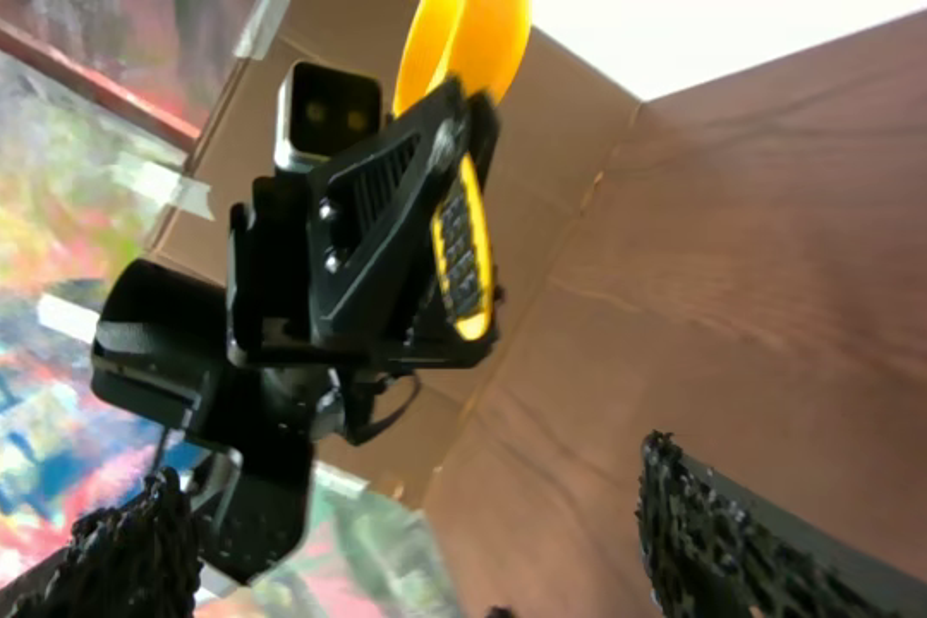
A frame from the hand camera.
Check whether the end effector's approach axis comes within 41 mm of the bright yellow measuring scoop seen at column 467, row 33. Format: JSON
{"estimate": false}
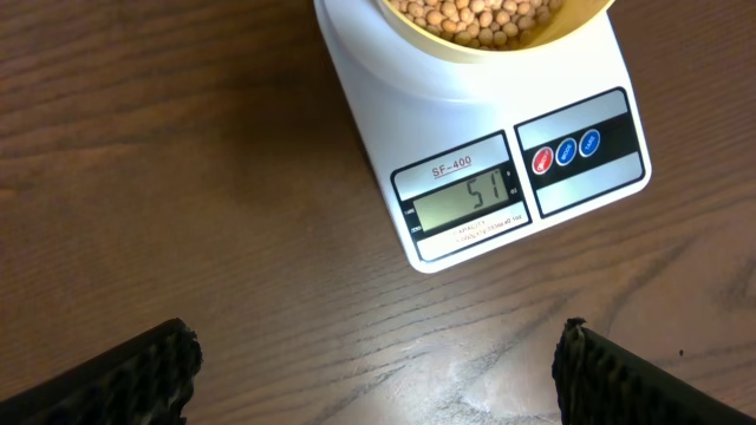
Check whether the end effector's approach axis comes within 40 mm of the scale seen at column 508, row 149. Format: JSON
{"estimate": false}
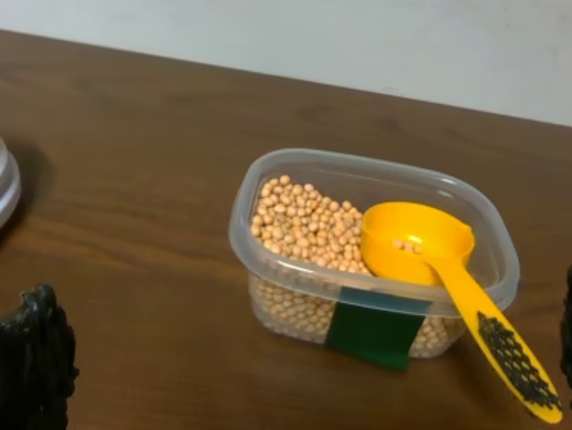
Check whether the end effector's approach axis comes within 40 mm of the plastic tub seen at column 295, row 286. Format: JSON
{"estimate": false}
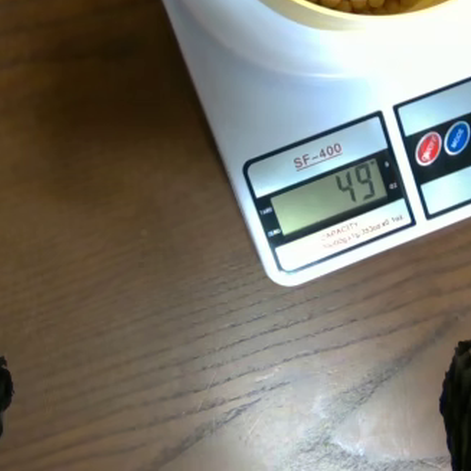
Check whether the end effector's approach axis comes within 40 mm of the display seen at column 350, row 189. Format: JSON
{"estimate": false}
